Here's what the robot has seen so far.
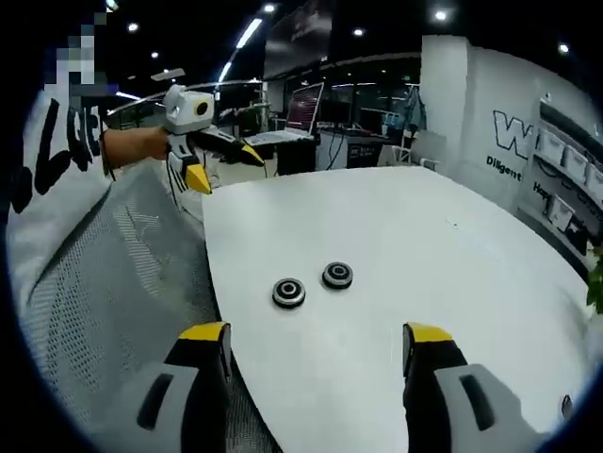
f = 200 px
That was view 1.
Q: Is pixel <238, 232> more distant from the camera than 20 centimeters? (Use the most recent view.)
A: Yes
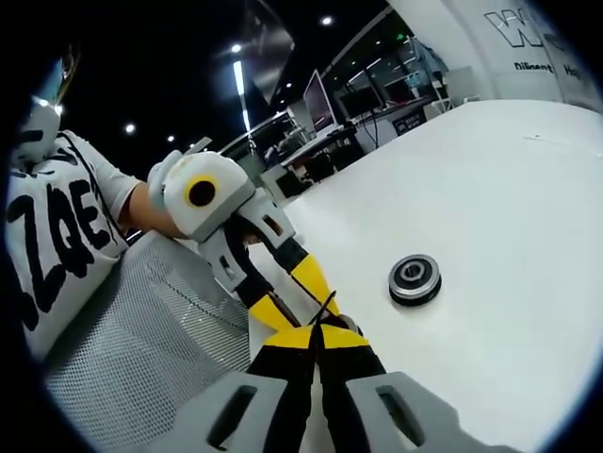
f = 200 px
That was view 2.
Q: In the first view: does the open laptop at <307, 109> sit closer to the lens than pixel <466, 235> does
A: No
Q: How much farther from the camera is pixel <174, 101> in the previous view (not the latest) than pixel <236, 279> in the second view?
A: 4.9 centimeters
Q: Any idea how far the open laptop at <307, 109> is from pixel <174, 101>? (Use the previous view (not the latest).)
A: About 64.8 centimeters
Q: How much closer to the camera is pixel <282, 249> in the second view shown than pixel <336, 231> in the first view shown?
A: 23.0 centimeters
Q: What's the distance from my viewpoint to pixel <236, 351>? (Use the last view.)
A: About 20.2 centimeters
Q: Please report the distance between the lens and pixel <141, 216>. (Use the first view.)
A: About 20.5 centimeters
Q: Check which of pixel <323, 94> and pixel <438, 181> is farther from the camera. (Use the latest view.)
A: Pixel <323, 94>
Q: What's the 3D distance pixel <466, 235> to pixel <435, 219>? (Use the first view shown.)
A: About 9.3 centimeters
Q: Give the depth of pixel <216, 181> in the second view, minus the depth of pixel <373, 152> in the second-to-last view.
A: -197.6 centimeters
